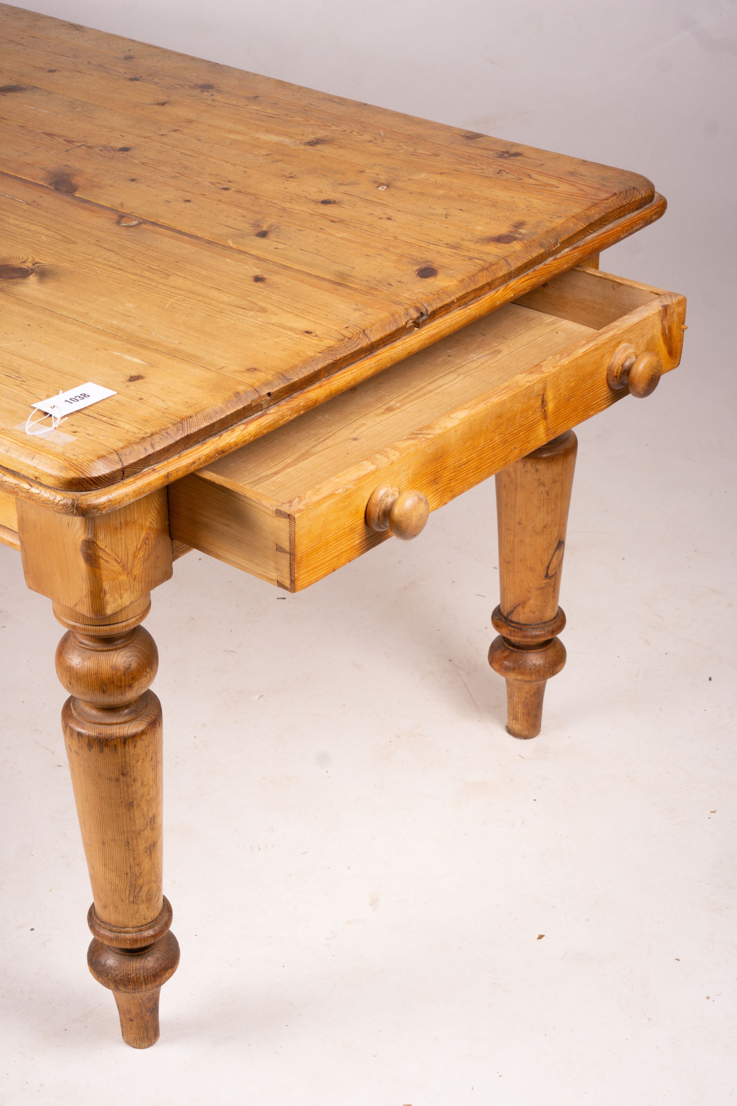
How long do you think the white auction label at column 73, row 399 is?
A. 0.06 m
B. 0.04 m
C. 0.09 m
C
Length of the straight line joining the white auction label at column 73, row 399 and the tapered leg foot at column 121, row 810?
A. 0.48 m
B. 0.27 m
C. 0.84 m
D. 0.16 m
A
How wide do my fingers need to spread to hold the tapered leg foot at column 121, row 810?
A. 0.09 m
B. 0.13 m
C. 0.19 m
A
